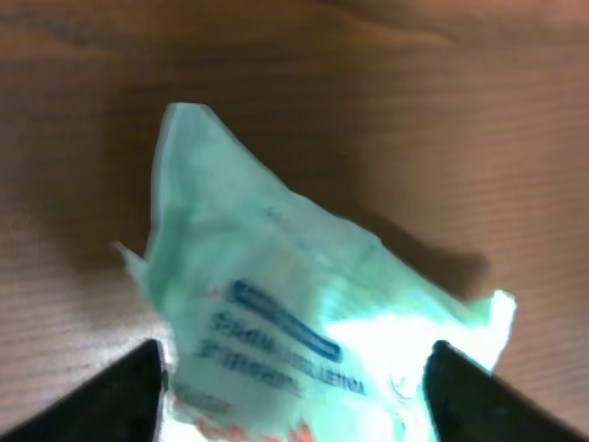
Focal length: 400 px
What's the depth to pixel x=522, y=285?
approx. 15.2 centimetres
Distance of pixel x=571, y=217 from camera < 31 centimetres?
yes
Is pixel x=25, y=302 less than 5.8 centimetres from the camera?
no
